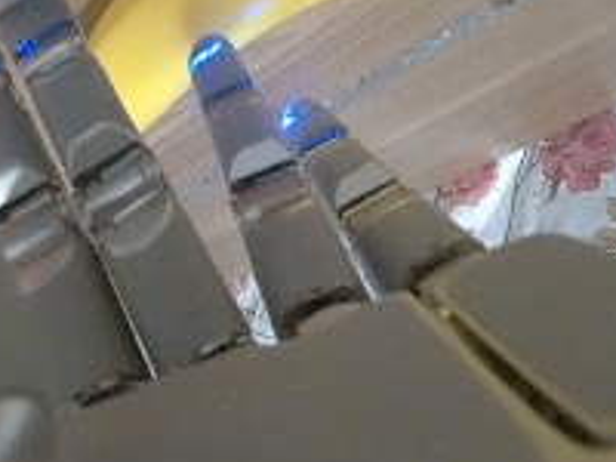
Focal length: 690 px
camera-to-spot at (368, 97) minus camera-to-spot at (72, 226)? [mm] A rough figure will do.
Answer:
248 millimeters.
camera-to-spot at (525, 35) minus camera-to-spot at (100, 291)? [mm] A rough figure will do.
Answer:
249 millimeters.
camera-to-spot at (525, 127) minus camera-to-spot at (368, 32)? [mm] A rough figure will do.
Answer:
214 millimeters.
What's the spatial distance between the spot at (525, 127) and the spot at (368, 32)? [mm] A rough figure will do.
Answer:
247 millimeters.
